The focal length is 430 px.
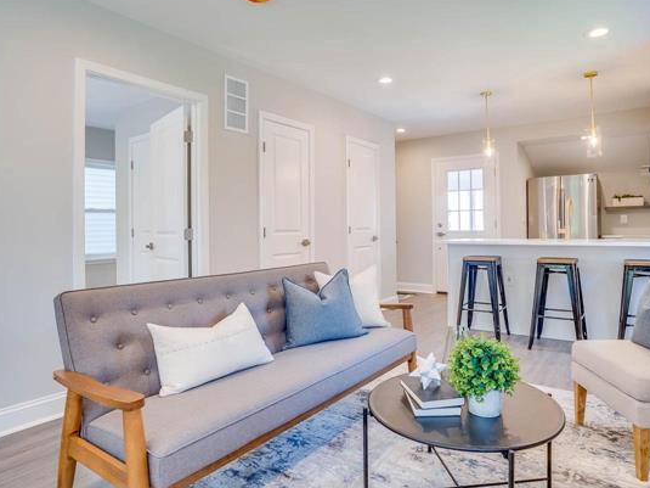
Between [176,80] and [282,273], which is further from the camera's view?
[176,80]

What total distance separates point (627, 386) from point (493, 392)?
772mm

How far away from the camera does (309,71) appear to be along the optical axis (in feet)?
13.1

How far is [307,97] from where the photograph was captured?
4.49 metres

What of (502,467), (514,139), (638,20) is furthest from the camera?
(514,139)

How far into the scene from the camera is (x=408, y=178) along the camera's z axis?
7.16m

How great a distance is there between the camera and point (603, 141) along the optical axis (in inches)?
229

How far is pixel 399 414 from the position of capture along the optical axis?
1.60 meters

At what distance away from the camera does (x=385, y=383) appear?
1.88 metres

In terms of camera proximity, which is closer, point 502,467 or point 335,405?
point 502,467

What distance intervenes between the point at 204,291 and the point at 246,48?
2199mm

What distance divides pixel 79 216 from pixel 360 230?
10.6ft

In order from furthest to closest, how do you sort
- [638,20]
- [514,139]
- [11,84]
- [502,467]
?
[514,139]
[638,20]
[11,84]
[502,467]

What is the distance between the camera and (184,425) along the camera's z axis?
1.47m

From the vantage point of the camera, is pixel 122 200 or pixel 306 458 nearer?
pixel 306 458

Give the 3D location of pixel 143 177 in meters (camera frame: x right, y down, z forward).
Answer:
(-1.78, -0.66, 4.28)

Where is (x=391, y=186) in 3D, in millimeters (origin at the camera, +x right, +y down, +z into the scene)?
(932, -795, 5954)

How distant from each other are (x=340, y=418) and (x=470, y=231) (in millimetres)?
4846

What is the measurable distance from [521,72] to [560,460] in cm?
341

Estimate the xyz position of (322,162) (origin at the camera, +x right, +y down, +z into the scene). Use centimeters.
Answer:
(-2, -89, 469)

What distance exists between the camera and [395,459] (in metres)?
1.99

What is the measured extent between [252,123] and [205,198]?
0.88 m

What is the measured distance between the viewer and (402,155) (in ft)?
23.7
